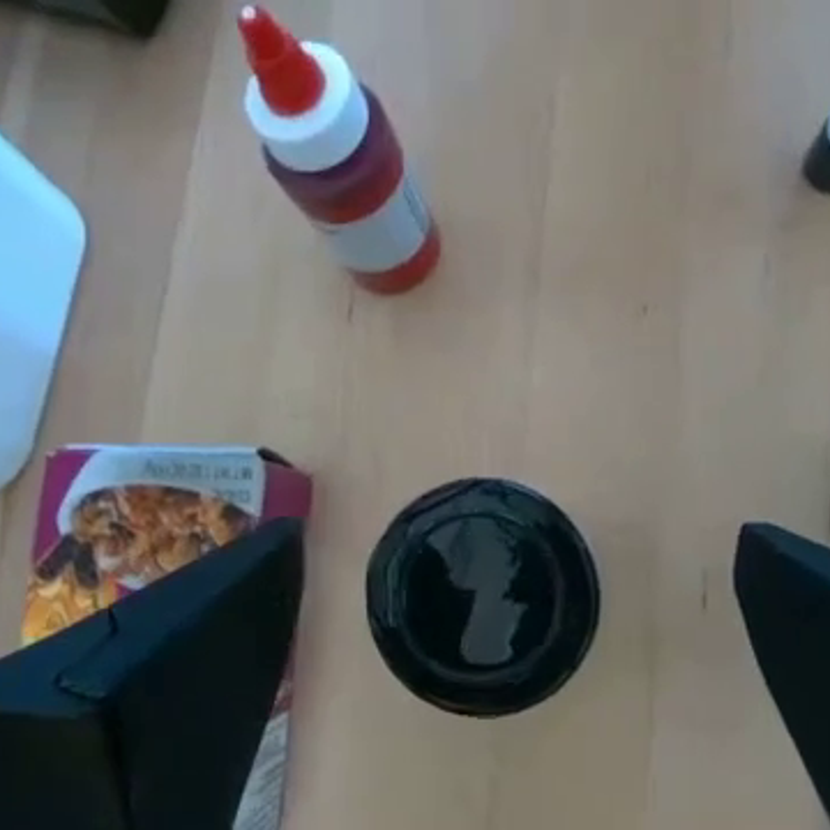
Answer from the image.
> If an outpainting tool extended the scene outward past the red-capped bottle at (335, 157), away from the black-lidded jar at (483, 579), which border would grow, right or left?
left
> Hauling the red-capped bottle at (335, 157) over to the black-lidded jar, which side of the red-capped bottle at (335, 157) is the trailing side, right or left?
left
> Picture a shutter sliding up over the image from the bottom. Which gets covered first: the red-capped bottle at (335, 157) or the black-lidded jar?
the black-lidded jar
